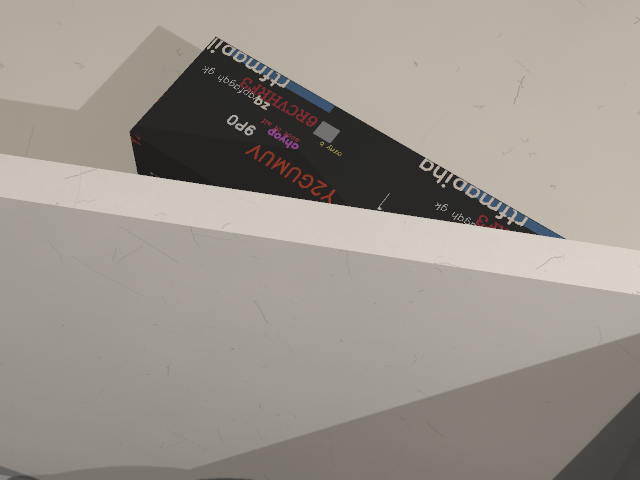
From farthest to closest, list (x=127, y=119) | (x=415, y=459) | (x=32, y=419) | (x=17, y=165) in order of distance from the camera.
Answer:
(x=127, y=119)
(x=32, y=419)
(x=415, y=459)
(x=17, y=165)

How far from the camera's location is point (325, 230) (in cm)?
23.4

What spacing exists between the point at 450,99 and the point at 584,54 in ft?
0.169

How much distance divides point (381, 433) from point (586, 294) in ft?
0.289

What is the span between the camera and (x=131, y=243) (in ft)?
0.798

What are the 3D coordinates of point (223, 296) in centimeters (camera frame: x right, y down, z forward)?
(-1.9, 1.1, 25.6)

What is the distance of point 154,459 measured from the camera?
34.9cm

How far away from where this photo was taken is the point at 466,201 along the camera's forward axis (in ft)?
1.292

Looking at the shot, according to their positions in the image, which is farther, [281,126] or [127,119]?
[127,119]

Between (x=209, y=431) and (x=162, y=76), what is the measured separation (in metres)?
0.170

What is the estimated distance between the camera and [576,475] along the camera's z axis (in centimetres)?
30.9

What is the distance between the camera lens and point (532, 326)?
0.807ft

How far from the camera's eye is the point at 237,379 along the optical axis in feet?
0.958

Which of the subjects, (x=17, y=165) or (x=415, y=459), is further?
(x=415, y=459)

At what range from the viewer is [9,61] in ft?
1.504

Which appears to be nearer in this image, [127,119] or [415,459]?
[415,459]

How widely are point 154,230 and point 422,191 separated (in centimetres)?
16.9

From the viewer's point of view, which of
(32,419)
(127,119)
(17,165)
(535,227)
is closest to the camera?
(17,165)

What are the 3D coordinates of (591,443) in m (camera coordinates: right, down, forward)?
(0.059, 0.044, 0.290)

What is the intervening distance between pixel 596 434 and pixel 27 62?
25.7 cm

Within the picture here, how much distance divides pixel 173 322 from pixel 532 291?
77mm

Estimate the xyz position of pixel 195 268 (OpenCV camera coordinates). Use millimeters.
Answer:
(-23, 5, 248)

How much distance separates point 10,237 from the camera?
0.818ft
